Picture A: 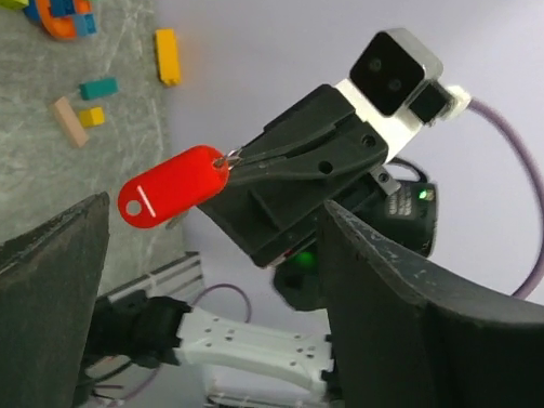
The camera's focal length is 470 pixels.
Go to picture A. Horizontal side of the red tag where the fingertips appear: right
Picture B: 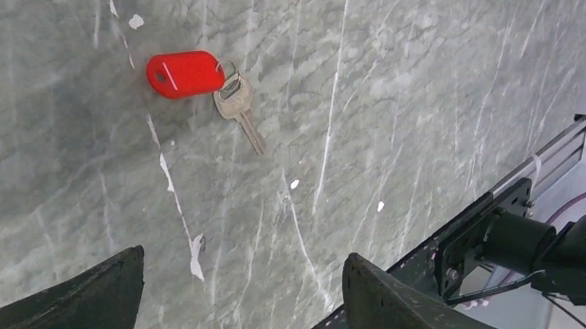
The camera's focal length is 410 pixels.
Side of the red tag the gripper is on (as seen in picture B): right
